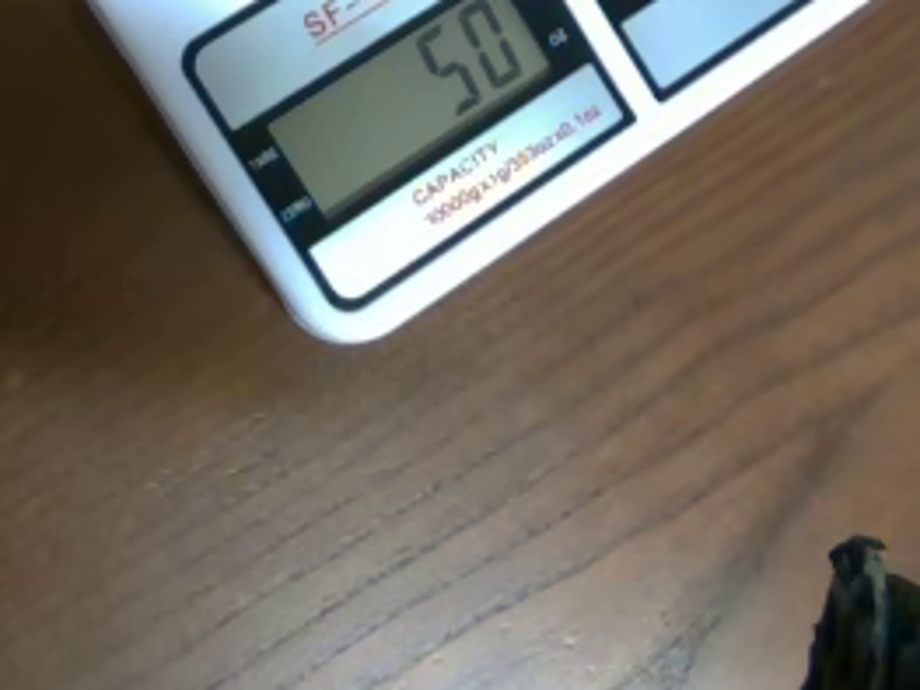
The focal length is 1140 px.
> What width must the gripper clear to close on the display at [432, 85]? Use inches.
approximately 0.8 inches
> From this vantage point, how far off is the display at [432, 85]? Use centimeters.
approximately 20.6 centimeters
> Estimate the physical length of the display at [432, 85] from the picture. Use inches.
approximately 2.0 inches
